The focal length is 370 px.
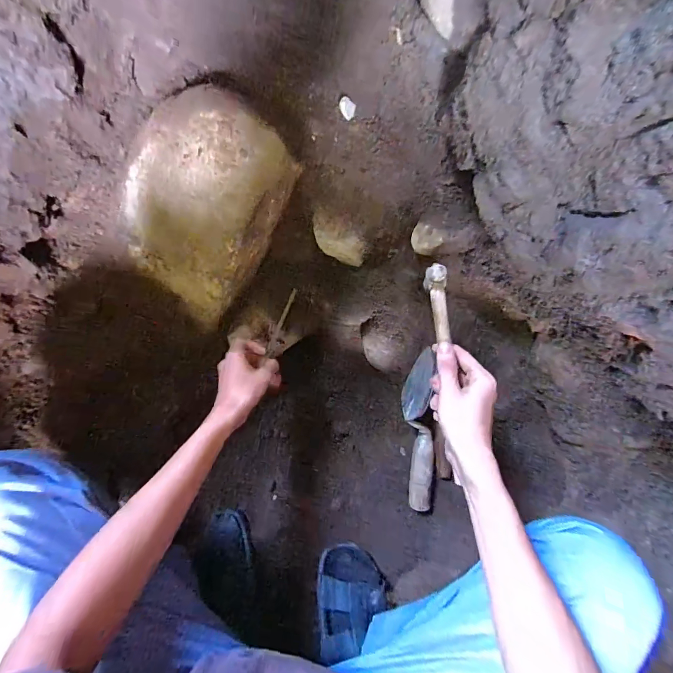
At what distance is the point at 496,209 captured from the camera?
0.420 meters

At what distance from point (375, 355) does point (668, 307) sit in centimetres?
41.4

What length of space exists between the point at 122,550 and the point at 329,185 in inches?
20.53

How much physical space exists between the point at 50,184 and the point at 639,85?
0.649 metres

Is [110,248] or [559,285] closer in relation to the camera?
[559,285]

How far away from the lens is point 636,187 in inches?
11.86

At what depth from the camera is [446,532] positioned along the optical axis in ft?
2.071

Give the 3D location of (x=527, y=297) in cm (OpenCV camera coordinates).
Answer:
(26.3, -5.6, 51.8)

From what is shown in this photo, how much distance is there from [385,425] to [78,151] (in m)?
0.640

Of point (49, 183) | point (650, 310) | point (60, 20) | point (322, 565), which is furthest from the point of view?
point (322, 565)

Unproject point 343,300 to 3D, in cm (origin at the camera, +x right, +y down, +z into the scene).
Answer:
(1.3, -7.0, 70.9)

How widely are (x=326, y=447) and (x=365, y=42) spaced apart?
0.648 meters

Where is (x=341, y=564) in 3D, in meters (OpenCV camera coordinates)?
(0.008, 0.375, 0.628)

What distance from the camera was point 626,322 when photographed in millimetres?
375

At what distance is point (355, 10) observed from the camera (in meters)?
0.473

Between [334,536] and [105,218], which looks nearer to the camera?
[105,218]

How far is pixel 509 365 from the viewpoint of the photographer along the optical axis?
23.46 inches

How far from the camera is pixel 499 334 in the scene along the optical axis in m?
0.606

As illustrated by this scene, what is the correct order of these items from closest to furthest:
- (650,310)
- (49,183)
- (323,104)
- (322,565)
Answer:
1. (650,310)
2. (49,183)
3. (323,104)
4. (322,565)

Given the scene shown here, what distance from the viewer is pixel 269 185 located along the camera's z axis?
0.506 m

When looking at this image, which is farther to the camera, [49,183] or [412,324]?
[412,324]

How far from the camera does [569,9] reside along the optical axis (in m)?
0.280

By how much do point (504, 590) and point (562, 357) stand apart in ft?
0.976
